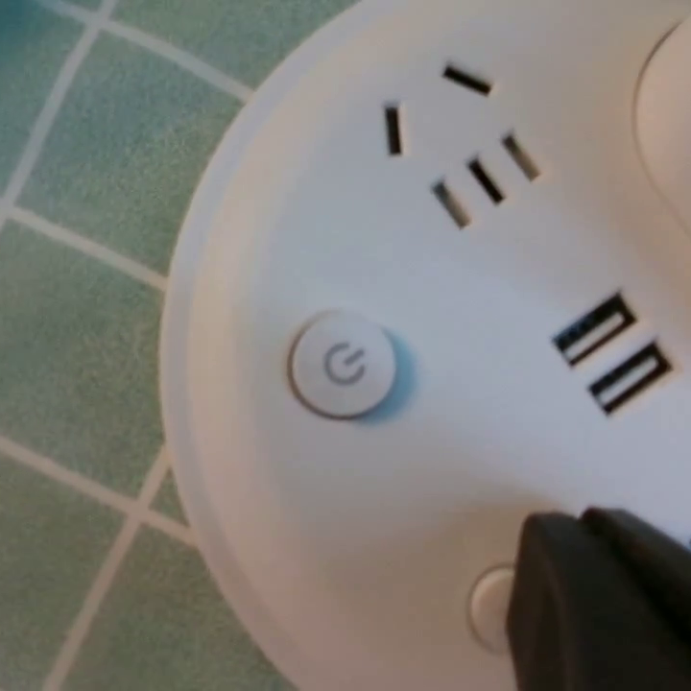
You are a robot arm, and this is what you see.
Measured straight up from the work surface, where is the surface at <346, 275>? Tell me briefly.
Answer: Its height is 1.2 in.
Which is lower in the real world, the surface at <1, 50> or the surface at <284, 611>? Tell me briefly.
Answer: The surface at <1, 50> is lower.
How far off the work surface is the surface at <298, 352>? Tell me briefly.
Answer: It's 1.3 in up.
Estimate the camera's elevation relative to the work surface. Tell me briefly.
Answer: The camera is at 6.2 in.
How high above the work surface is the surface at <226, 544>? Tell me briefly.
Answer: Its height is 1.1 in.
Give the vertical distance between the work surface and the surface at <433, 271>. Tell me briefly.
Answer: It's 1.2 in up.
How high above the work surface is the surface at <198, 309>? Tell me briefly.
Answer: It's 1.1 in up.
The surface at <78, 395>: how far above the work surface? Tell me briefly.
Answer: Its height is 0.0 in.
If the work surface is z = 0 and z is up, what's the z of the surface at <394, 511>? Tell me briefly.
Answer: It's 1.2 in up.
